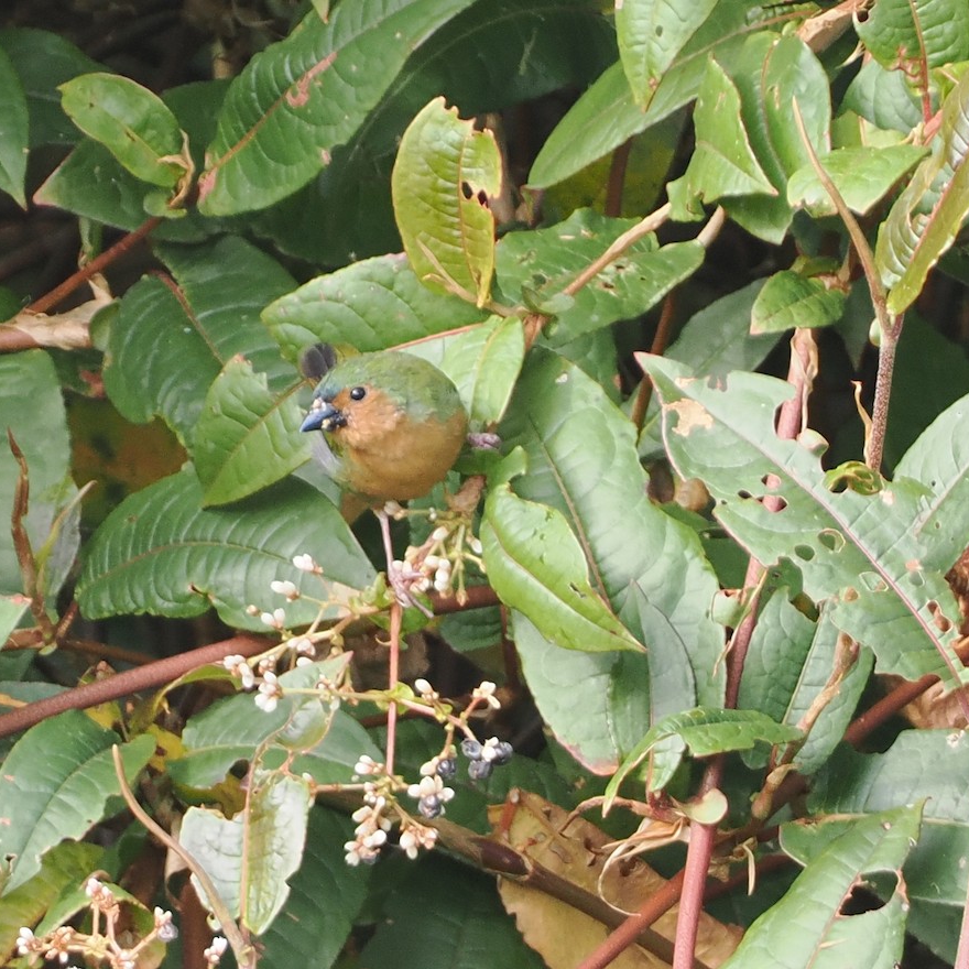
Determine whether the small bird at x=384, y=432 is narrower than 2 cm.
No.
Determine whether the green leaf at x=617, y=565 is narrower than 3 cm.
No.
Let me know the depth of the leaf with holes at x=813, y=518. Tell me briefly.
Around 52.4 cm.
Depth estimate for the small bird at x=384, y=432, please. Tell me briefly.
I'd estimate 57.9 cm.
